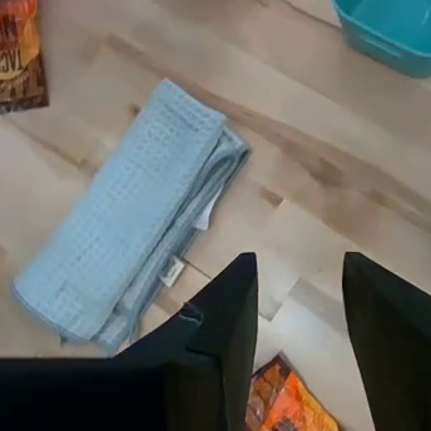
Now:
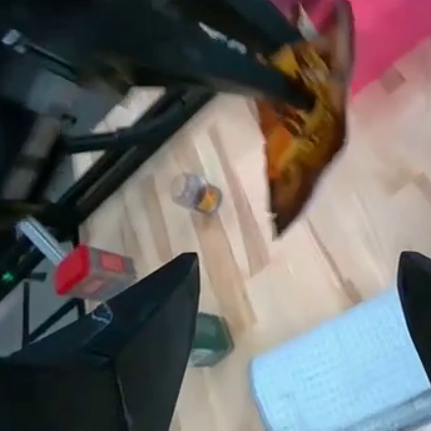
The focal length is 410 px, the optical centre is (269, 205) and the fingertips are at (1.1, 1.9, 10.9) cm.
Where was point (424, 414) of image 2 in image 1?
[188, 228]
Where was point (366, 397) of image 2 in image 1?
[135, 241]
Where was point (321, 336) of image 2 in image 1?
[75, 218]
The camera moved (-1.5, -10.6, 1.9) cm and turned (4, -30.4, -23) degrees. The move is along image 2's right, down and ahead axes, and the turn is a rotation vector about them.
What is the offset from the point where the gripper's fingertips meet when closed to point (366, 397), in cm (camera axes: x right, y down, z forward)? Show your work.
Same point in image 1: (135, 241)
Lens distortion: small
Without the rotation = (135, 241) rotated by (-4, 30.4, 23) degrees = (343, 258)
Parallax in y = 258 - 397 = -139 px
Pixels from centre = 258 - 205 = 53 px
Depth = (focal length × move down - pixels from centre × move ahead) / parallax = (410 × (-10.6) - 53 × 1.9) / (-139) = (-4346 - 100.7) / (-139) = -4446.7 / (-139) = 32.0 cm
Right of the camera ≈ 7.6 cm
Down from the camera ≈ 15.2 cm
Offset = (right, down, depth) - fingertips = (7.6, 15.2, 32.0) - (1.1, 1.9, 10.9) = (6.5, 13.3, 21.1) cm
Is that point where the fingertips would close? no
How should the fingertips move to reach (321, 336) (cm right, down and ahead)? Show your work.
Same point in image 1: (75, 218)
Lens distortion: small
Without the rotation = (75, 218) rotated by (-4, 30.4, 23) degrees = (304, 216)
Parallax in y = 216 - 336 = -120 px
Pixels from centre = 216 - 205 = 11 px
Depth = (focal length × move down - pixels from centre × move ahead) / parallax = (410 × (-10.6) - 11 × 1.9) / (-120) = (-4346 - 20.9) / (-120) = -4366.9 / (-120) = 36.4 cm
Right of the camera = (x - centre x) × depth / focal length = (321 - 269) × 36.4 / 410 = 4.6 cm
Down from the camera = (y - centre y) × depth / focal length = (336 - 205) × 36.4 / 410 = 11.6 cm
Offset = (right, down, depth) - fingertips = (4.6, 11.6, 36.4) - (1.1, 1.9, 10.9) = (3.5, 9.7, 25.5) cm
Is that point where the fingertips would close? no
